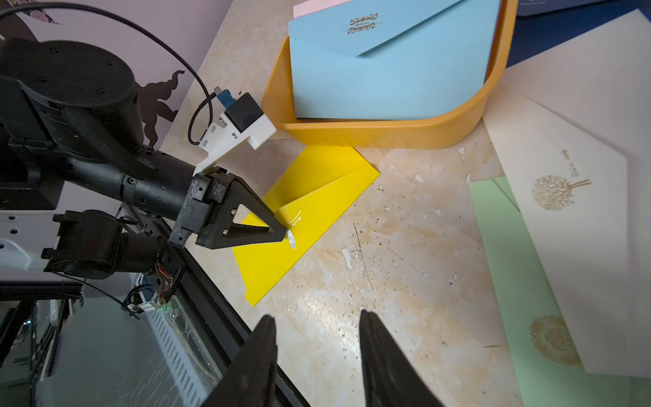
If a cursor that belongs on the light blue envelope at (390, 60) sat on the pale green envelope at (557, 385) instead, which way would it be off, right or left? right
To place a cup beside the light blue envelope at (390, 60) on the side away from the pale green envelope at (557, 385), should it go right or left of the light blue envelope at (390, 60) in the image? left
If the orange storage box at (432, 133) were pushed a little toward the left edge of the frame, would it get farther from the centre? no
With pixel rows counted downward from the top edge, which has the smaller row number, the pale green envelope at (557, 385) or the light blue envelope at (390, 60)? the light blue envelope
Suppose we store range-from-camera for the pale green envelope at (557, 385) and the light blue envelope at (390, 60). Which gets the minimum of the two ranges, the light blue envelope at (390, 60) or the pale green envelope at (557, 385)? the pale green envelope
